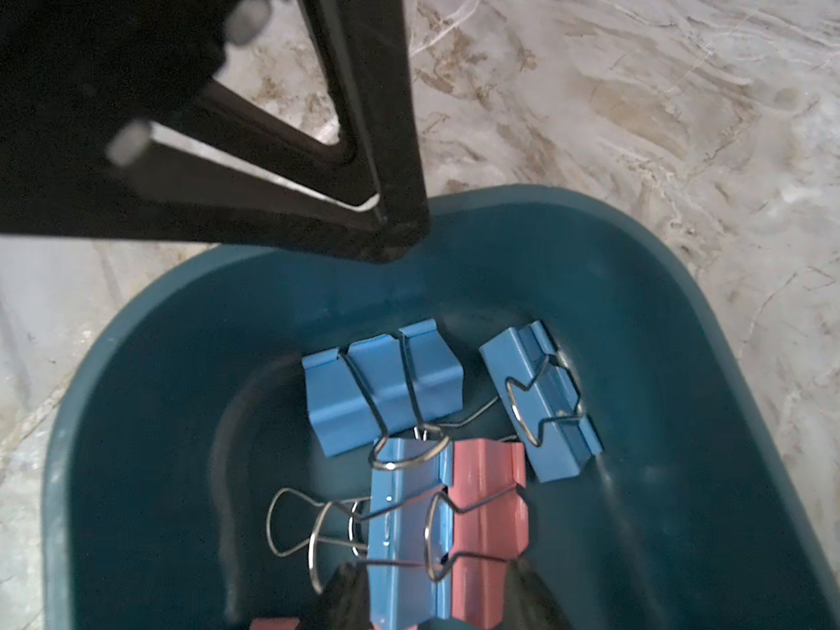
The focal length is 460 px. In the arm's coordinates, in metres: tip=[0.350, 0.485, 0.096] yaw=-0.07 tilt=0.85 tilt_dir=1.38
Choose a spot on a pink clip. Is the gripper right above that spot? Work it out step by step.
Pink clip: at (490, 532)
Where the gripper would land: (418, 564)
Offset right in the picture ≈ 0.022 m
Offset up in the picture ≈ 0.009 m
Picture right, in the arm's axes = (cos(yaw), sin(yaw)) = (cos(-0.07), sin(-0.07)) = (0.998, -0.070)
Picture up, in the arm's axes = (-sin(yaw), cos(yaw)) = (0.070, 0.998)
Move = offset right × picture right + offset up × picture up = 0.022 × (0.998, -0.070) + 0.009 × (0.070, 0.998) = (0.023, 0.007) m
Goal = tip + move = (0.350, 0.485) + (0.023, 0.007) = (0.373, 0.492) m
Length of the move = √(0.023² + 0.007²) = 0.024 m
Lined up (within 0.02 m)? 0.024 ≥ 0.02, so no
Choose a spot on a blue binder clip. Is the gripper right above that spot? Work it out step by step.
Blue binder clip: at (536, 388)
Where the gripper would land: (418, 564)
Offset right in the picture ≈ 0.040 m
Offset up in the picture ≈ 0.052 m
Picture right, in the arm's axes = (cos(yaw), sin(yaw)) = (cos(-0.07), sin(-0.07)) = (0.998, -0.070)
Picture up, in the arm's axes = (-sin(yaw), cos(yaw)) = (0.070, 0.998)
Move = offset right × picture right + offset up × picture up = 0.040 × (0.998, -0.070) + 0.052 × (0.070, 0.998) = (0.044, 0.049) m
Goal = tip + move = (0.350, 0.485) + (0.044, 0.049) = (0.394, 0.534) m
Length of the move = √(0.044² + 0.049²) = 0.066 m
Lined up (within 0.02 m)? 0.066 ≥ 0.02, so no
